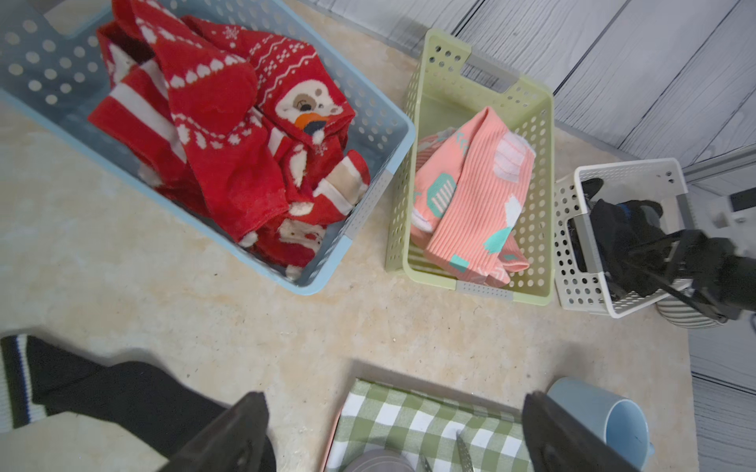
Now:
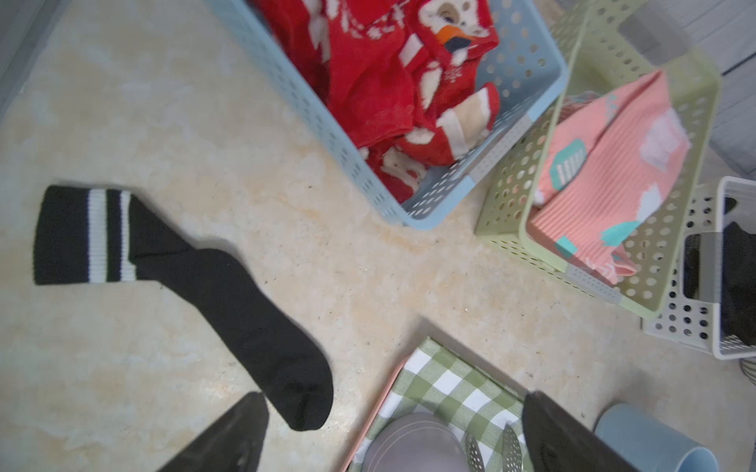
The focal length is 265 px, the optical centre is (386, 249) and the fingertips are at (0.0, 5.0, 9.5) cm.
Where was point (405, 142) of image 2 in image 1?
[291, 216]
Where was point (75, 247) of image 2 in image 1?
out of view
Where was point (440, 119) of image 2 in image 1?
[317, 189]
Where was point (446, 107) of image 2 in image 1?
[321, 177]
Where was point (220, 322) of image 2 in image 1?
[145, 430]
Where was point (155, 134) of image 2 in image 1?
[46, 271]
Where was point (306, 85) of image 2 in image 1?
[170, 203]
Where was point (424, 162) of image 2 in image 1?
[319, 223]
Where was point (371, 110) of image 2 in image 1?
[247, 201]
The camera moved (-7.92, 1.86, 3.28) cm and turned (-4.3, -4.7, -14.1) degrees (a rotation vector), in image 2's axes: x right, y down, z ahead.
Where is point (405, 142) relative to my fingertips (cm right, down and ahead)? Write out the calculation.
Same point in image 1: (291, 216)
Lens distortion: small
Corrected for the turn = (291, 216) rotated by (4.3, 4.7, 14.1) degrees = (327, 177)
Shift in x = 327 - 405 = -78 px
Pixels from centre = 327 - 386 = -59 px
Depth = (focal length * move right - pixels from centre * move ahead) / shift = (265 * (-7.92) - (-59) * 3.28) / (-78) = (-2098.8 - (-193.52)) / (-78) = -1905.28 / (-78) = 24.4 cm
Right of the camera ~ 1.7 cm
Down from the camera ~ -9.3 cm
Offset = (right, down, depth) - fingertips = (1.7, -9.3, 24.4) - (0.0, 5.0, 9.5) = (1.7, -14.3, 14.9) cm
Between the fingers? no
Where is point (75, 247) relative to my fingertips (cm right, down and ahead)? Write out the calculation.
Same point in image 1: out of view, so can't triangulate
Depth by eye ~ 19.8 cm
Right of the camera ~ -23.4 cm
Down from the camera ~ -0.2 cm
Offset = (right, down, depth) - fingertips = (-23.4, -0.2, 19.8) - (0.0, 5.0, 9.5) = (-23.4, -5.2, 10.3) cm
Between the fingers? no
